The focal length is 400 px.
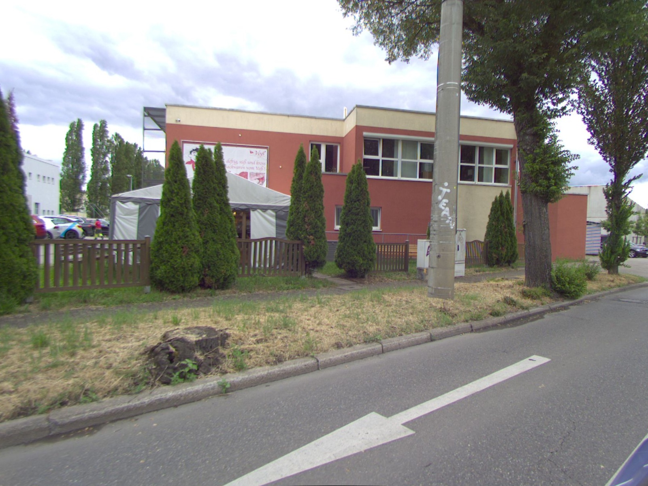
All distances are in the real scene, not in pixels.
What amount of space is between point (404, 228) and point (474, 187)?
4162 mm

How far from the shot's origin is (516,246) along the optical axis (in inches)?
674

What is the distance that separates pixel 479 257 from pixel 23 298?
57.1 ft

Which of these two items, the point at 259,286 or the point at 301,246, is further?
the point at 301,246

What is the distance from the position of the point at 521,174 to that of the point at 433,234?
12.4 ft

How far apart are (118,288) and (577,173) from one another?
34.7 ft

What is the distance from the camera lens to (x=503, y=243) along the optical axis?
16467mm

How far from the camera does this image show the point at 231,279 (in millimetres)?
9018

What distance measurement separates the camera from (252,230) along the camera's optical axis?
1233 cm

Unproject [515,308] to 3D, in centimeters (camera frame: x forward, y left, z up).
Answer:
(820, -396, -129)

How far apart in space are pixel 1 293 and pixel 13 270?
372mm

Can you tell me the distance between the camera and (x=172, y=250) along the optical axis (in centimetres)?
817

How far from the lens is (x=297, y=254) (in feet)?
34.7

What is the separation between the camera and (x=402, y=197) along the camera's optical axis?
62.5ft

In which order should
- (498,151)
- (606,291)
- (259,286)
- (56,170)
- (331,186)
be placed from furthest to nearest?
(56,170)
(498,151)
(331,186)
(606,291)
(259,286)

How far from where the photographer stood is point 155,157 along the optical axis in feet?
63.6

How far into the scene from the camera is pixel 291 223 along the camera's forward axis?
10838mm

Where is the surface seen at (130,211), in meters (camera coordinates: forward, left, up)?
(11.71, 5.55, 0.87)

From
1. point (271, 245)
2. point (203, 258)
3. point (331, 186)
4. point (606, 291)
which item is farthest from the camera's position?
point (331, 186)

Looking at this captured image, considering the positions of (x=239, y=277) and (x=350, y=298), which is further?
(x=239, y=277)

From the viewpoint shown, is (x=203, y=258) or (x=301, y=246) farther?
(x=301, y=246)

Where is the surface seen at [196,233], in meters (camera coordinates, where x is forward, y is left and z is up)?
(8.59, 2.70, 0.19)

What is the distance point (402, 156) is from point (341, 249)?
9330 millimetres
